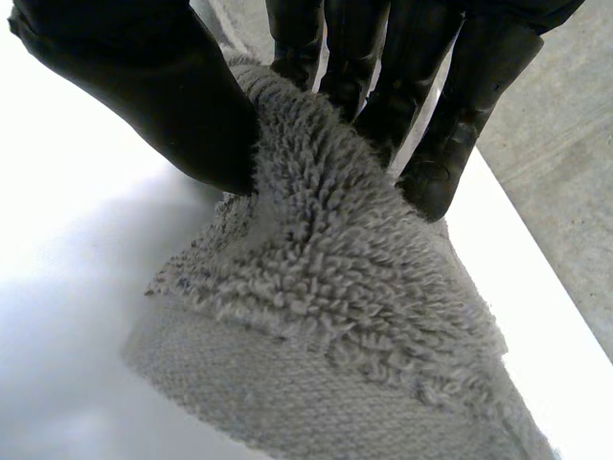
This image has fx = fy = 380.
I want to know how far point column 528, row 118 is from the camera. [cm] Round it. About 59 centimeters
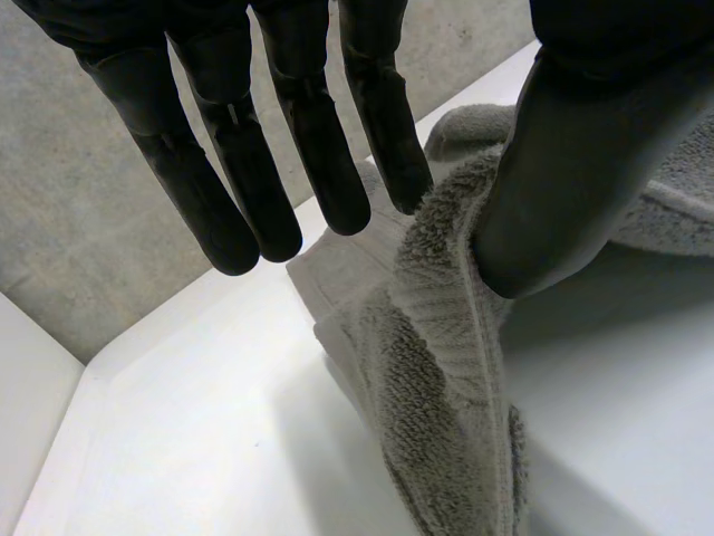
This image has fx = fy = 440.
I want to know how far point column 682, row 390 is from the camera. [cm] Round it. About 16 centimeters
